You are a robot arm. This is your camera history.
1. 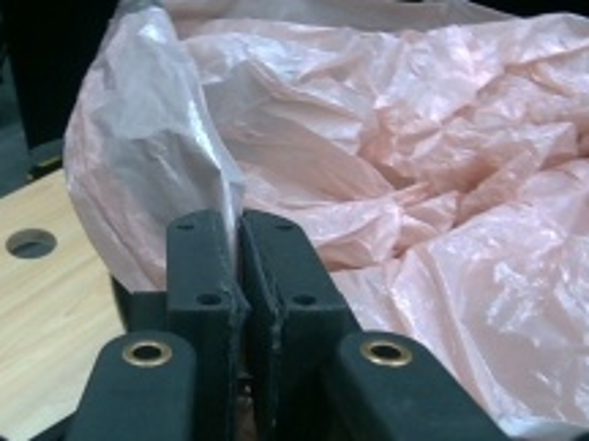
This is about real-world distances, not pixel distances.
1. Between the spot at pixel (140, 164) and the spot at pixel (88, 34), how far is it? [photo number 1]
They're about 1.390m apart.
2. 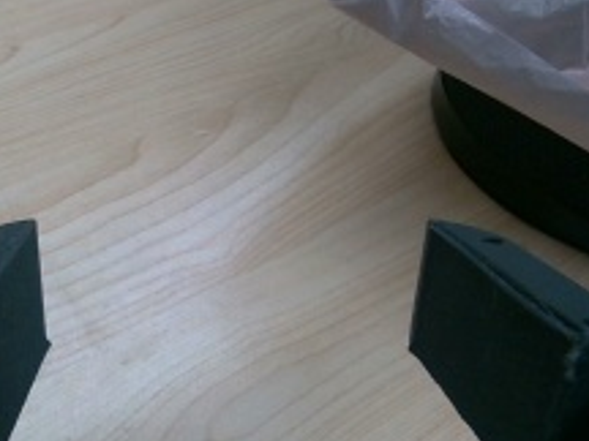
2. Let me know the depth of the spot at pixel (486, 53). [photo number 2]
Close to 0.181m.
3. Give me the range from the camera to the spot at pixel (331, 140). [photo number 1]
Around 0.208m.
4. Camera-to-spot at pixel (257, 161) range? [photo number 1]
0.205m or so.
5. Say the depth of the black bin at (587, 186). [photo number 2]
Somewhere near 0.252m.
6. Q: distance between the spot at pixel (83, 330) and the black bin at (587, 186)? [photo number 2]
I'd say 0.198m.
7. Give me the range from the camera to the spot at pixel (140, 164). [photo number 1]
Estimated at 0.141m.
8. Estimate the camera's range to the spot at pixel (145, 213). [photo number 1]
It's roughly 0.140m from the lens.
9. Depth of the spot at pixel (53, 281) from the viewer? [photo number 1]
It's 0.515m away.
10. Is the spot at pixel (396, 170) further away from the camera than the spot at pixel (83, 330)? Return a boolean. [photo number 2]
true
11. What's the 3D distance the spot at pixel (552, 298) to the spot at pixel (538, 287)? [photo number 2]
approx 0.003m
